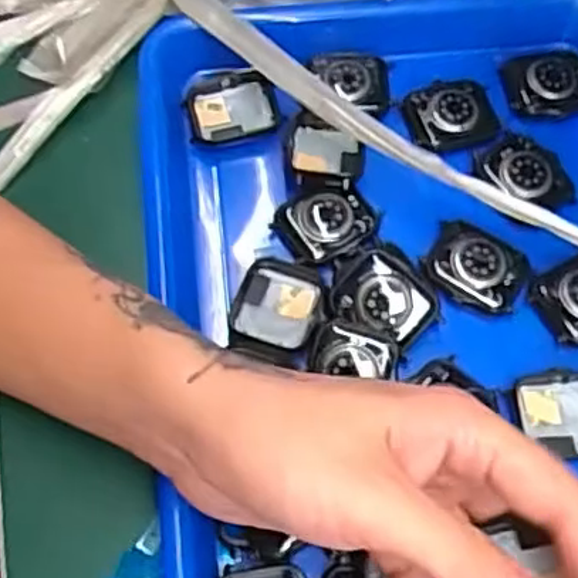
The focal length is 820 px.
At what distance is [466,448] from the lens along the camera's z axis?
0.834ft

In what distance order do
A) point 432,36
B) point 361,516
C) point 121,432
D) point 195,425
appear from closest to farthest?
point 361,516 < point 195,425 < point 121,432 < point 432,36

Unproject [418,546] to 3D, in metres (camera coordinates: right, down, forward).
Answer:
(0.036, 0.072, 0.233)

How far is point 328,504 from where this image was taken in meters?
0.235

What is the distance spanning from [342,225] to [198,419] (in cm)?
15.4

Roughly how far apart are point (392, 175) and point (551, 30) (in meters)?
0.128

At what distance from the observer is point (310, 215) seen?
0.387 metres

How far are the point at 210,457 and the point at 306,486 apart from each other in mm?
34

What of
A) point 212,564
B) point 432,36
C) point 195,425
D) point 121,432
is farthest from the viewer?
point 432,36

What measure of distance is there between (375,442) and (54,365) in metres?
0.123

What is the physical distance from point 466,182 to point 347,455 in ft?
0.563

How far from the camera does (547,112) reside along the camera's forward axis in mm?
415

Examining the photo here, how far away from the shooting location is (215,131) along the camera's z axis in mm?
409

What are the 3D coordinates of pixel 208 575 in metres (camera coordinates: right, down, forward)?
(-0.031, 0.111, 0.319)

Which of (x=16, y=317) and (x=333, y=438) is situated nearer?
(x=333, y=438)

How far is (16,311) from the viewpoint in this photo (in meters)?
0.306

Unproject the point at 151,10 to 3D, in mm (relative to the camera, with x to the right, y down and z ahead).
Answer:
(-72, -146, 426)

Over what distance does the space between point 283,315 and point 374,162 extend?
0.083 metres

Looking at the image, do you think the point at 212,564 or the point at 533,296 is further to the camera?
the point at 533,296

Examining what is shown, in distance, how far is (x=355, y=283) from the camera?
36.1 centimetres

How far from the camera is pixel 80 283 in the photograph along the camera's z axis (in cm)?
29.2

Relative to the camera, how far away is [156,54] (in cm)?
42.2

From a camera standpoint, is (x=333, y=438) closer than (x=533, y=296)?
Yes
